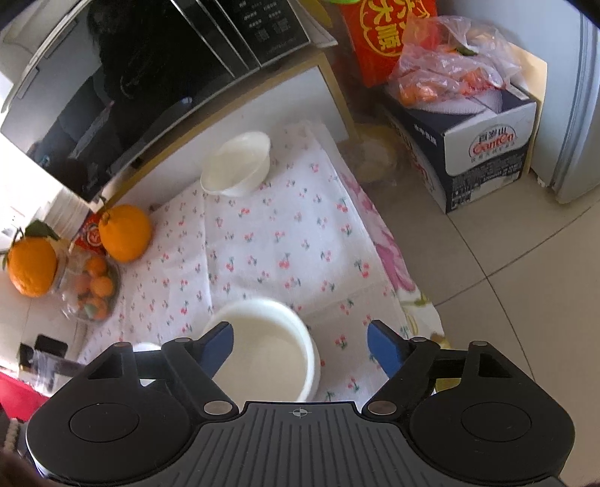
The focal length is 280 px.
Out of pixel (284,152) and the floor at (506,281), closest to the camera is pixel (284,152).
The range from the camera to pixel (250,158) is 39.8 cm.
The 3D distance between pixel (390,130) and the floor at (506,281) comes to 42.8 cm.
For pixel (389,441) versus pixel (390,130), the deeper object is pixel (390,130).
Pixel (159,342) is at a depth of 33.4 cm.
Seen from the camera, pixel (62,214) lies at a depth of 36.4 cm.
